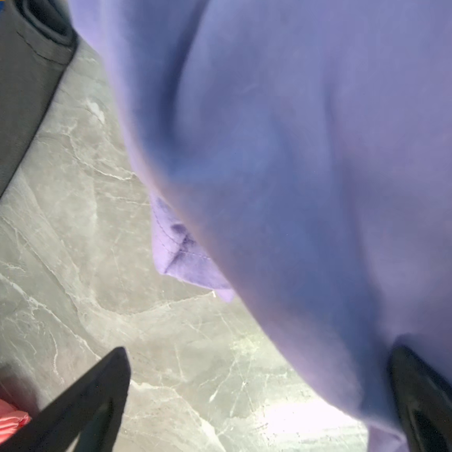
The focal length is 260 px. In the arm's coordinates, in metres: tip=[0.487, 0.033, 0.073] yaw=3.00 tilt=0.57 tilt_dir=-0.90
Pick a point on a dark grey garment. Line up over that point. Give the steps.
Dark grey garment: pixel (27, 50)
Where the gripper would land: (300, 298)
Offset right in the image ≈ -0.205 m
Offset up in the image ≈ 0.154 m
Image right, in the arm's axes = (cos(yaw), sin(yaw)) = (cos(3.00), sin(3.00)) = (-0.990, 0.141)
Image up, in the arm's axes = (-sin(yaw), cos(yaw)) = (-0.141, -0.990)
Move = offset right · image right + offset up · image up = -0.205 · (-0.990, 0.141) + 0.154 · (-0.141, -0.990) = (0.181, -0.181) m
New position = tip + move = (0.487, 0.033) + (0.181, -0.181) = (0.668, -0.148) m
Length of the move = √(0.181² + (-0.181)²) = 0.256 m
Lined up already (within 0.02 m)? 0.256 ≥ 0.02, so no
